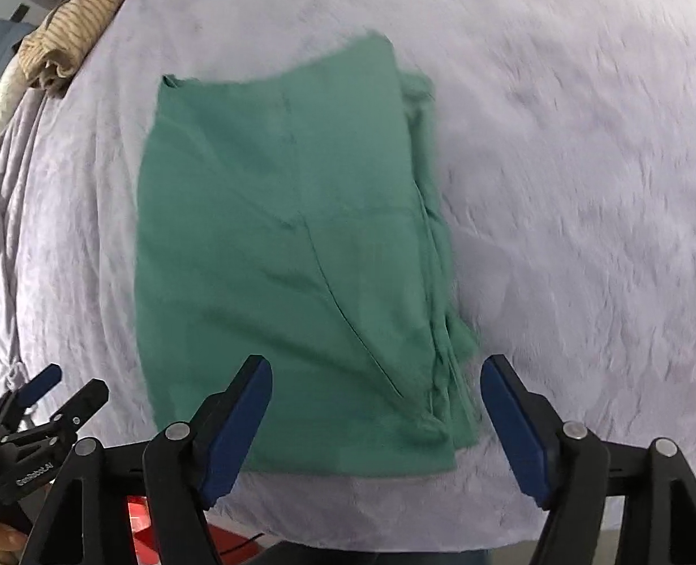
Let me know the depth of the green garment at column 293, row 258. Report lengths in m. Digits only. Answer: 0.22
please estimate depth for the spot at pixel column 562, row 328
Report lengths in m. Digits only. Answer: 0.18
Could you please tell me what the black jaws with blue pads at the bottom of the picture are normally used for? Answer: Gripping and picking up objects
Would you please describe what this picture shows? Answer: A folded green piece of fabric lies on a soft, pale greyish-purple cover, with black gripper jaws with blue pads in the foreground and a striped tan item in the top left corner.
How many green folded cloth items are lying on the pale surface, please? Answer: There is one green folded cloth item.
Estimate the camera's range to the spot at pixel column 228, row 277. Report lengths in m. Digits only. Answer: 0.24
In this picture, how far from the camera is the spot at pixel column 314, row 303? Report lengths in m. Digits only. Answer: 0.22
